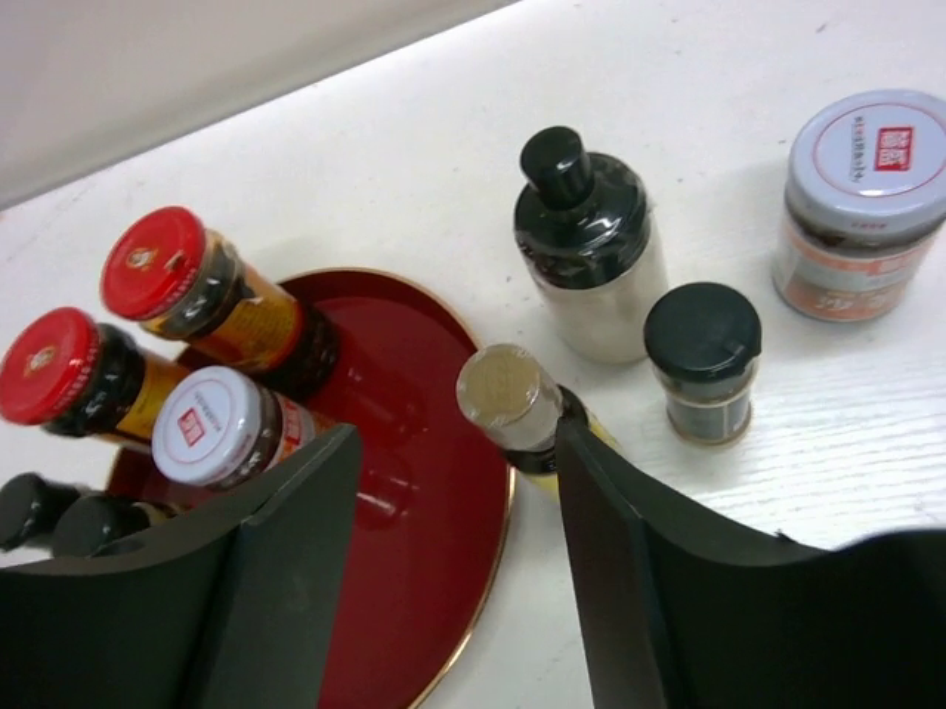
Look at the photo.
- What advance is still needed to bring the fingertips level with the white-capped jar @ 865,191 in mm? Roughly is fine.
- Projected onto the approach axis, the distance from the fingertips to the white-capped jar @ 865,191 comes to 108 mm.
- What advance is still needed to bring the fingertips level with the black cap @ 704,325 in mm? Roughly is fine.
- Projected onto the approach axis, the distance from the fingertips to the black cap @ 704,325 comes to 64 mm.
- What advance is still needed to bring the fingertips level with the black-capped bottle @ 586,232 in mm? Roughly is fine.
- Projected onto the approach axis, the distance from the fingertips to the black-capped bottle @ 586,232 comes to 111 mm.
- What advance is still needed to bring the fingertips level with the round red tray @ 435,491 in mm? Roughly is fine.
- Projected onto the approach axis, the distance from the fingertips to the round red tray comes to 78 mm.
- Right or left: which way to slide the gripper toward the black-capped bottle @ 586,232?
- Relative to the end effector, the black-capped bottle @ 586,232 falls on the right.
